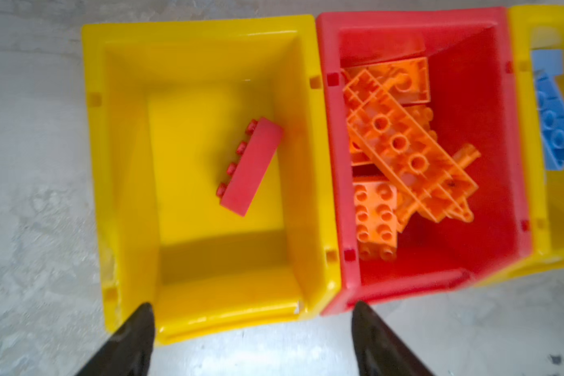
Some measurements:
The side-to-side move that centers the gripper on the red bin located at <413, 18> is 0.09 meters right.
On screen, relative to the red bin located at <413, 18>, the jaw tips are lower.
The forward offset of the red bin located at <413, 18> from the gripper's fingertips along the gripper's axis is 0.11 meters.
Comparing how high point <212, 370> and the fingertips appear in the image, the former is lower.
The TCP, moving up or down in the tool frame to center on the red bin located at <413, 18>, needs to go 0.09 meters up.
